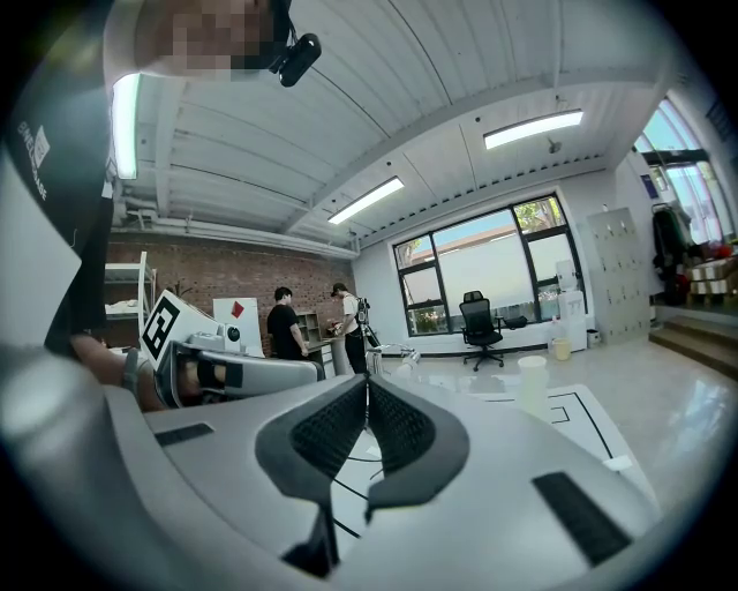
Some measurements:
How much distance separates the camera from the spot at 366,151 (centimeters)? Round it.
Estimated at 167 cm.

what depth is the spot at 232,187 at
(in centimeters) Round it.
I'd estimate 163 cm.

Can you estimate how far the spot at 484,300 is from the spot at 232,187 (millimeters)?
Close to 4036 mm.

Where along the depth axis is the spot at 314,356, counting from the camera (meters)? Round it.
Its depth is about 2.78 m.

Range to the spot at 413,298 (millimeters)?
It's about 3742 mm away.

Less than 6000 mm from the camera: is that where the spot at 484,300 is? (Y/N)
Y

